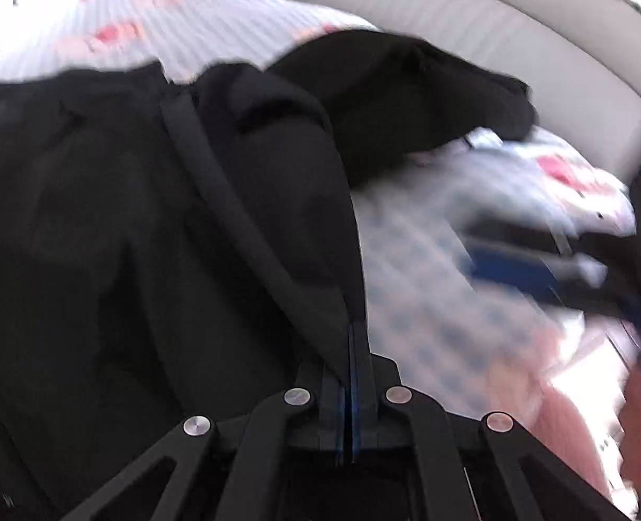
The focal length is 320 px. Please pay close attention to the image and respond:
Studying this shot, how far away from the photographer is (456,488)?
0.161 ft

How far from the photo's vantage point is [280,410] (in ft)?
0.262

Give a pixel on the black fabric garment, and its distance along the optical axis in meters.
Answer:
(114, 214), 0.180 meters

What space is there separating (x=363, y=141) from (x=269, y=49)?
1.383 ft

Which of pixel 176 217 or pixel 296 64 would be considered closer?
pixel 176 217

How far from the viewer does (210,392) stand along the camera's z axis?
0.479ft

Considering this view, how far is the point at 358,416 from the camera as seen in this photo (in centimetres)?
8.1

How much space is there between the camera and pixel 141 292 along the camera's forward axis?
0.164 m

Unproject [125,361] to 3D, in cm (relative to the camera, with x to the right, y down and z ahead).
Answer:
(-10.8, 5.6, 15.1)

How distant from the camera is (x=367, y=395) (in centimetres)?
8.7

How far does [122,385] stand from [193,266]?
0.080 metres

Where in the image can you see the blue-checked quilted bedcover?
(414,267)

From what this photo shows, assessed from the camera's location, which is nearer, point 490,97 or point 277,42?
point 490,97

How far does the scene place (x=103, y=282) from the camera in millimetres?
162

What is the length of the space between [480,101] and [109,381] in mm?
386

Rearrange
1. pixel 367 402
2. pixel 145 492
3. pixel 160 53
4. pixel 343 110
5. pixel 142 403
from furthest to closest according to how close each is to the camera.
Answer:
pixel 160 53
pixel 343 110
pixel 142 403
pixel 367 402
pixel 145 492

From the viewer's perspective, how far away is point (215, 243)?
175 millimetres

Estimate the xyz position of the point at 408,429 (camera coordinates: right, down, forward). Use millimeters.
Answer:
(21, 43, 73)

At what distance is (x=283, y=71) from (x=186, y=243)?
21.1cm

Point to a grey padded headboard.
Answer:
[508,41]
